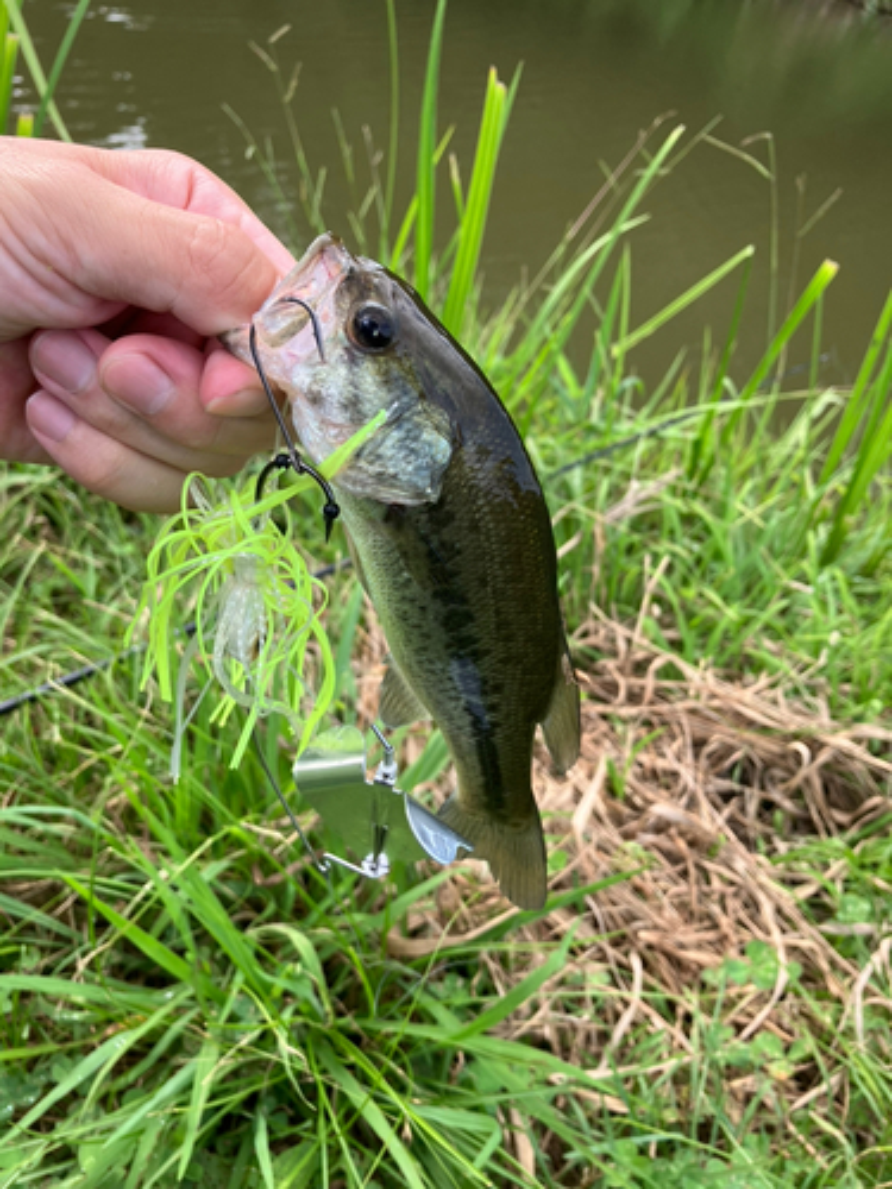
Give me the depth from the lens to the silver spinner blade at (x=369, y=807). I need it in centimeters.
Its depth is about 25cm.
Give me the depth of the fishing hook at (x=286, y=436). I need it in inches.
It's 9in away.
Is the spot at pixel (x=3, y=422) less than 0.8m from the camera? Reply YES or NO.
YES
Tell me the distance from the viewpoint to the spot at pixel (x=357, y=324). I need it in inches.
Looks like 9in.
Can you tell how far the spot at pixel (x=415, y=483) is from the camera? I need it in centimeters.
It's roughly 22cm from the lens.
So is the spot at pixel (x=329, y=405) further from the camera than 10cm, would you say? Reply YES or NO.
YES
